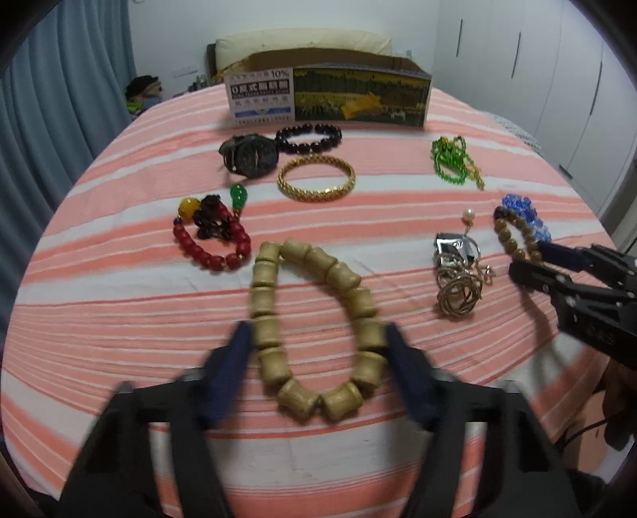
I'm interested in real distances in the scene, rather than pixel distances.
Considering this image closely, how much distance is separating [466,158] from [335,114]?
0.581 ft

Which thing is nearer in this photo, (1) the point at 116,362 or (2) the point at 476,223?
(1) the point at 116,362

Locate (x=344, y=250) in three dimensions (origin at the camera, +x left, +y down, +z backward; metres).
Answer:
(-0.018, -0.009, -0.157)

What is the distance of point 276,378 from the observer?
0.326 ft

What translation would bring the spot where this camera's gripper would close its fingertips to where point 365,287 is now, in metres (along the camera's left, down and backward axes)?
(-0.029, -0.021, -0.009)

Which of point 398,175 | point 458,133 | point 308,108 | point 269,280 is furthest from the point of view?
point 458,133

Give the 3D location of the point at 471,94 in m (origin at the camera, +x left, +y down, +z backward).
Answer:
(-1.514, -1.646, -1.596)

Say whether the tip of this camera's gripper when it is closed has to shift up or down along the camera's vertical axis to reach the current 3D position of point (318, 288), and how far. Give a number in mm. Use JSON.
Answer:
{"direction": "up", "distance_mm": 21}

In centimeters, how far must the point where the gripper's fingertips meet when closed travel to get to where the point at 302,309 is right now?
1.2

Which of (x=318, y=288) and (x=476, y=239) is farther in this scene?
(x=476, y=239)

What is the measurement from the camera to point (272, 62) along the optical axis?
13.77 inches

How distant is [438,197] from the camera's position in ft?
0.639

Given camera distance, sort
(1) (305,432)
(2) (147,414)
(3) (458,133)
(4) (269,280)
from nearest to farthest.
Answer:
(2) (147,414), (1) (305,432), (4) (269,280), (3) (458,133)

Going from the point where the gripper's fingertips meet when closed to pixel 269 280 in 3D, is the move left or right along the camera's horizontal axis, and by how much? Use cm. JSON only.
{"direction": "left", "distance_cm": 2.5}

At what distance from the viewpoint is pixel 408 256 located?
15.4 centimetres

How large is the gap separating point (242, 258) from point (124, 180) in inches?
9.37

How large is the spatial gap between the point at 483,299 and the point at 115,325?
0.243 m

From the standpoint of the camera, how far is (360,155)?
23.5 centimetres

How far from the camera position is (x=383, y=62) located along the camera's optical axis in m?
0.350

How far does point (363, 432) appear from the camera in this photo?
0.091m

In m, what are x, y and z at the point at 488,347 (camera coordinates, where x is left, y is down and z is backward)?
(-0.101, 0.049, -0.112)

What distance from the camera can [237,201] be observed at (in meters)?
0.184

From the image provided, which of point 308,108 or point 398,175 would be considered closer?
point 398,175

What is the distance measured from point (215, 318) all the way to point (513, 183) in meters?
0.349

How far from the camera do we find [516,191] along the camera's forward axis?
8.45 inches

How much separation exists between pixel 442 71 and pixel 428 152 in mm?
2857

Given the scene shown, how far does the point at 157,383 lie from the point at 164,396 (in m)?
0.058
